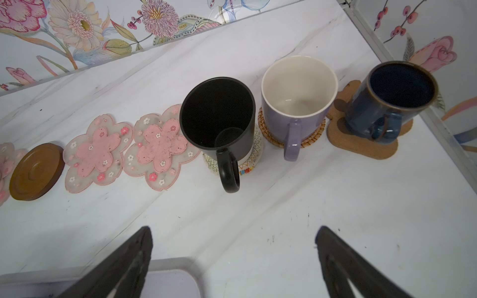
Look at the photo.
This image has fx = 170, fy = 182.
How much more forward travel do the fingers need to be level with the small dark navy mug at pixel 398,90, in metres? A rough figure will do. 0.15m
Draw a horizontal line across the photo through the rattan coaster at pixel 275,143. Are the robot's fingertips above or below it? below
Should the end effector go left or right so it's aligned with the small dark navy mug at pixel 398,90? right
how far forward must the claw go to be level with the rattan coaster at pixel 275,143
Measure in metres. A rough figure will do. 0.18m
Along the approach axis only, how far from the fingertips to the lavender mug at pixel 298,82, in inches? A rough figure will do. 8in
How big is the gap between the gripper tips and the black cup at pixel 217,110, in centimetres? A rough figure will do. 18cm
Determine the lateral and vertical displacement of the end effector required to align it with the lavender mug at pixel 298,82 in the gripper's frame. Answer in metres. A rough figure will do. right by 0.10m, up by 0.05m
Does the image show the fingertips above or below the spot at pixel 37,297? above
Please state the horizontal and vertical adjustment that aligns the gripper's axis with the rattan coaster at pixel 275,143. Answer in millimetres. right by 73mm, down by 37mm
